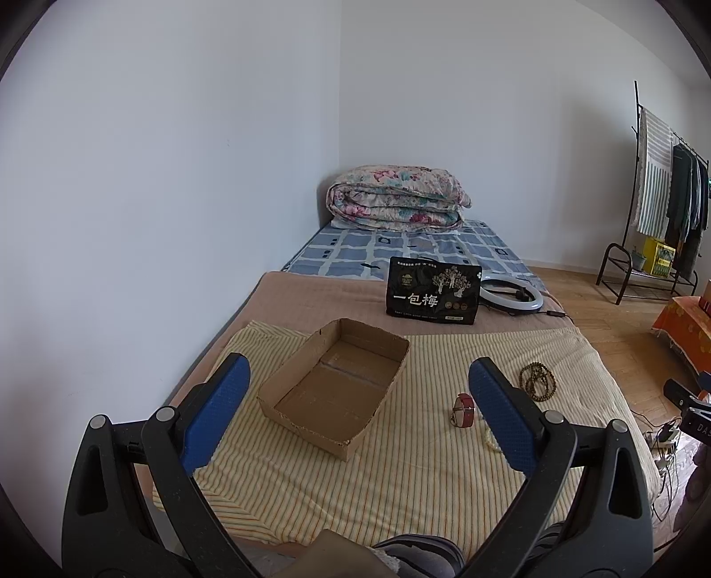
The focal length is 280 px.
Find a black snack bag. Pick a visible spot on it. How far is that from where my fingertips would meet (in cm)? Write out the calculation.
Where the fingertips would meet: pixel (356, 352), depth ≈ 13.1 cm
Black snack bag: pixel (425, 290), depth ≈ 66.3 cm
Forward = object depth − fingertip depth = 66.3 − 13.1 = 53.2 cm
Right of the fingertips ≈ 17.1 cm
Down from the fingertips ≈ -1.3 cm
Total distance = √(forward² + right² + down²) = √(53.2² + 17.1² + (-1.3)²) = 55.9 cm
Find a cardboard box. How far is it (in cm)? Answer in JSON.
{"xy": [327, 392], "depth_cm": 46.0}
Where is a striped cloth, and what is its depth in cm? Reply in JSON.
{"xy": [418, 474], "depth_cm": 32.0}
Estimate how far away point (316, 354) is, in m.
0.52
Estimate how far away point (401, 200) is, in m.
1.33
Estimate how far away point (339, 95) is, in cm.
150.9
